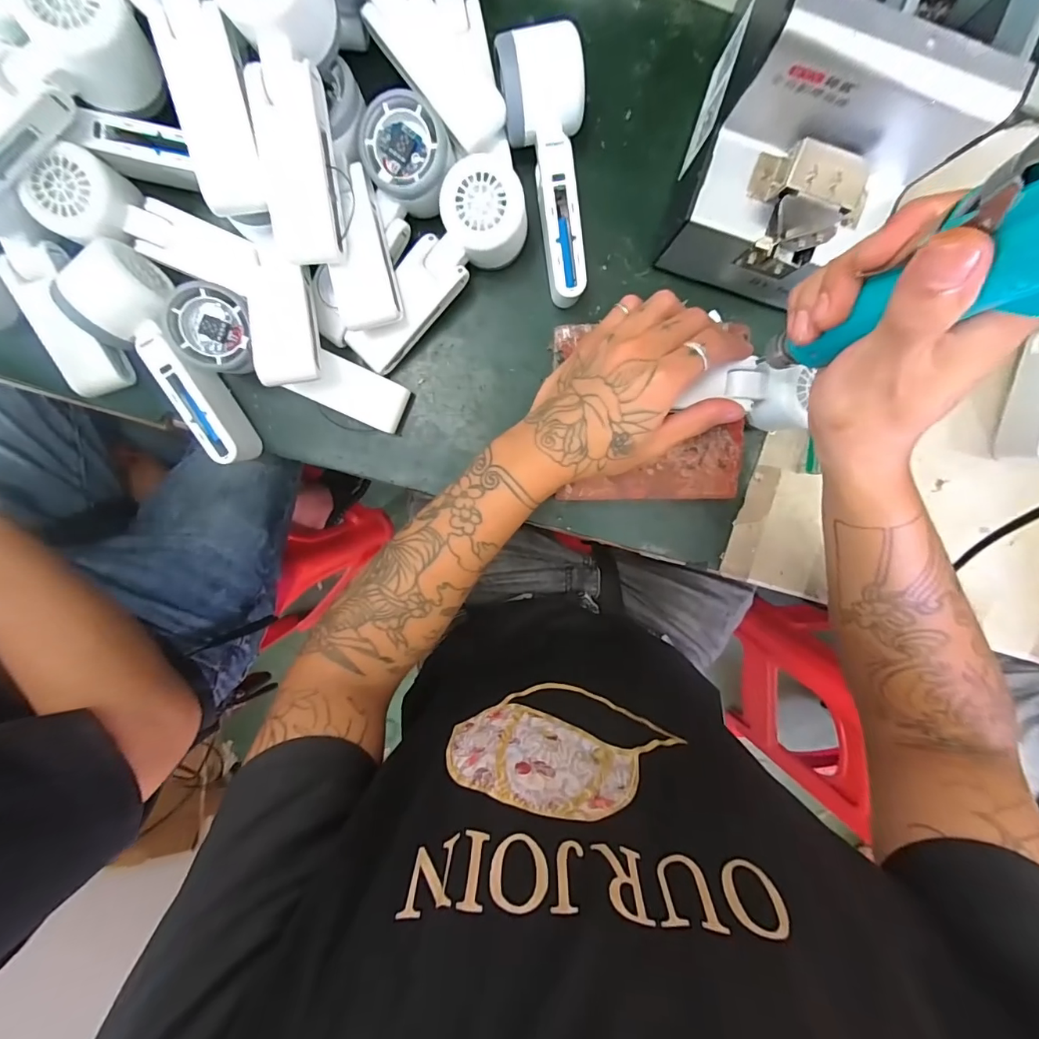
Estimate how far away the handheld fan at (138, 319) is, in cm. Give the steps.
Opposite edges: (70, 261), (262, 450)
Real span: about 20.2 cm
Span in pixels = sqrt((262 - 70)^2 + (450 - 261)^2) = 269 px
Focal length: about 460 px
Distance from the camera = focal length * real span / span in pixels = 460 * 20.2 / 269 = 34.5 cm
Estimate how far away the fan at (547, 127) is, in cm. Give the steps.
Opposite edges: (534, 25), (574, 304)
Real span: about 20.3 cm
Span in pixels = sqrt((574 - 534)^2 + (304 - 25)^2) = 282 px
Distance from the camera = focal length * real span / span in pixels = 460 * 20.3 / 282 = 33.1 cm
